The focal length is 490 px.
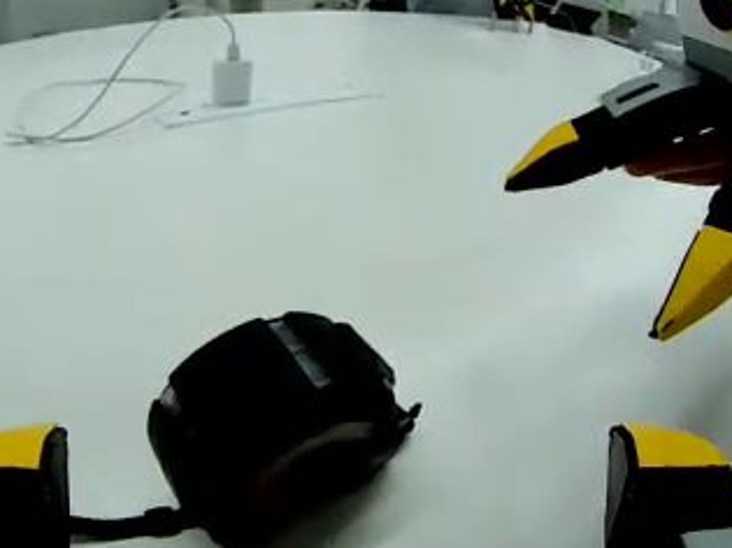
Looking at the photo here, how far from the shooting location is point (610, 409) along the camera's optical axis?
247 millimetres

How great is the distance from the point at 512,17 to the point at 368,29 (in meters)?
0.73

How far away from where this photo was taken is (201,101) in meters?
0.53

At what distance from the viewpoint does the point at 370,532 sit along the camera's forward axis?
0.604 ft

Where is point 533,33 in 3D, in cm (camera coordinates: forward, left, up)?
(136.6, -54.1, 74.9)

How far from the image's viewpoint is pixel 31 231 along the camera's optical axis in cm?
29.8

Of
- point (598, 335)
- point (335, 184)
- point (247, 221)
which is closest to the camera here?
point (598, 335)

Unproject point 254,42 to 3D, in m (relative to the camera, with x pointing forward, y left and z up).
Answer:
(0.777, 0.196, 0.400)

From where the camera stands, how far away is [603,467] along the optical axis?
216mm

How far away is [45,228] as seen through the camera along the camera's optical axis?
0.30 meters

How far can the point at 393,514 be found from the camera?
0.19 meters

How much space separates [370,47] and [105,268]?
71.5 centimetres

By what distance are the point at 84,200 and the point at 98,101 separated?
0.24m

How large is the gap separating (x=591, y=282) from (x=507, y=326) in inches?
3.78

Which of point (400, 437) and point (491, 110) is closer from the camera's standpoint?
point (400, 437)

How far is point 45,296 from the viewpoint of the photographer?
0.25 meters

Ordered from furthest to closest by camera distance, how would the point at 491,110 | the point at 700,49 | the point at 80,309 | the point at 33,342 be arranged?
the point at 491,110 → the point at 80,309 → the point at 33,342 → the point at 700,49

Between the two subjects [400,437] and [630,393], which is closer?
[400,437]

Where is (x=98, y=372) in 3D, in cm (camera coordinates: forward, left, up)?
(22.3, 13.5, -5.4)

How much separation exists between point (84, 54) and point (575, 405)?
822mm

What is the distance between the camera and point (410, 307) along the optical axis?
0.975 feet

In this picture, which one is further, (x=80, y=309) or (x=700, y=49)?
(x=80, y=309)

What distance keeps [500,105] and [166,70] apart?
0.48m
